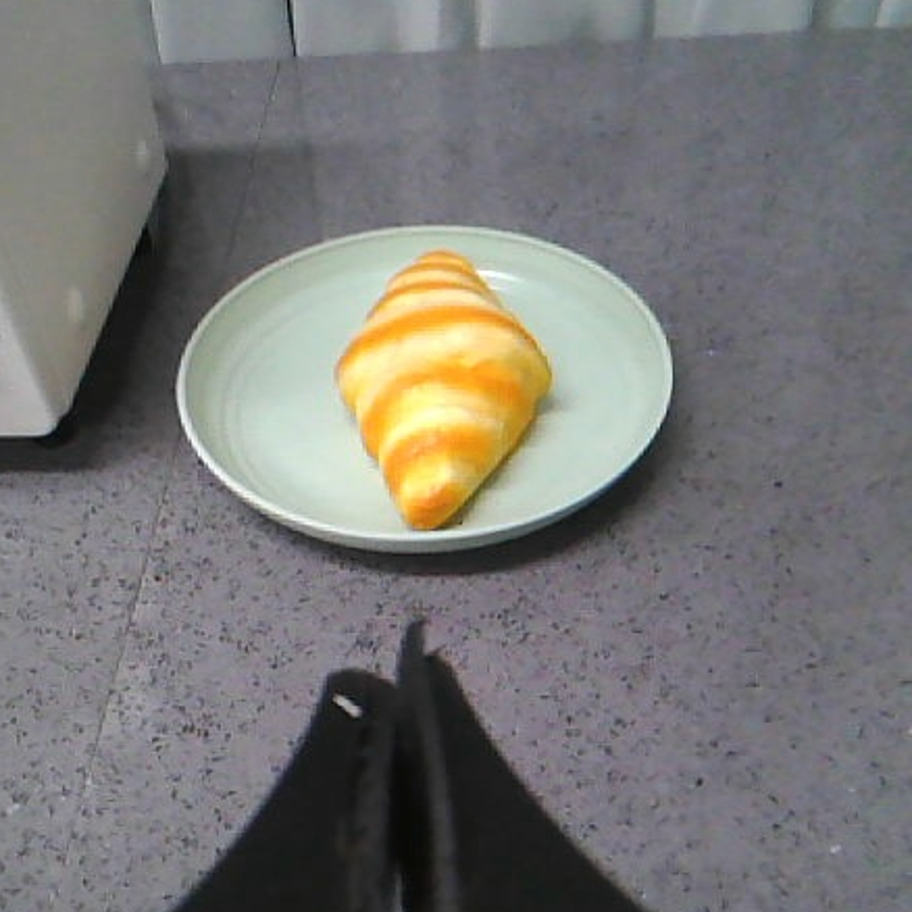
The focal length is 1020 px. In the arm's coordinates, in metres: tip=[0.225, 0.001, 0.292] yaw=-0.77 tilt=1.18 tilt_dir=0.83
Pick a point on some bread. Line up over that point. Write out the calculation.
Bread: pixel (442, 373)
Spot straight below the gripper: below the picture
Offset right in the picture ~ 0.010 m
Offset up in the picture ~ 0.234 m
Picture right, in the arm's axes = (cos(yaw), sin(yaw)) = (cos(-0.77), sin(-0.77)) = (0.718, -0.696)
Picture up, in the arm's axes = (-sin(yaw), cos(yaw)) = (0.696, 0.718)
Move = offset right * picture right + offset up * picture up = 0.010 * (0.718, -0.696) + 0.234 * (0.696, 0.718) = (0.170, 0.161) m
Goal = tip + move = (0.225, 0.001) + (0.170, 0.161) = (0.395, 0.162) m
Distance to move = sqrt(0.170**2 + 0.161**2) = 0.234 m
Lined up before the move (within 0.02 m)? 0.234 >= 0.02, so no
